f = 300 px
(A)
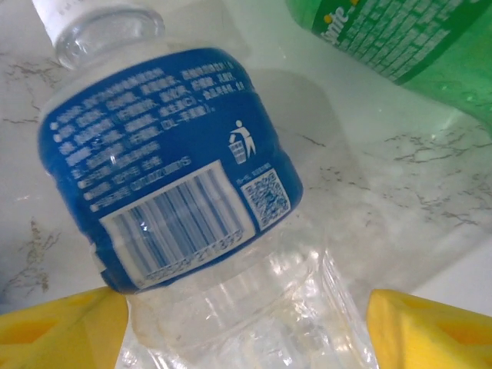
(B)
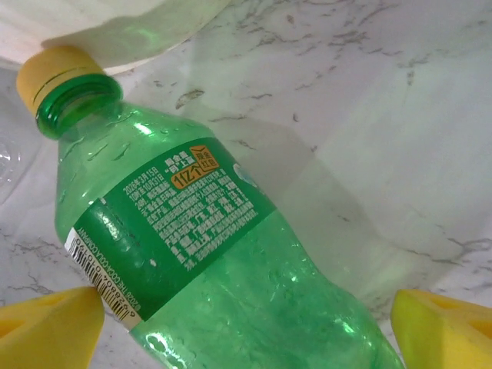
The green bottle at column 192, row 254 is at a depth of 8 cm.
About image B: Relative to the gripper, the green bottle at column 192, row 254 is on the left.
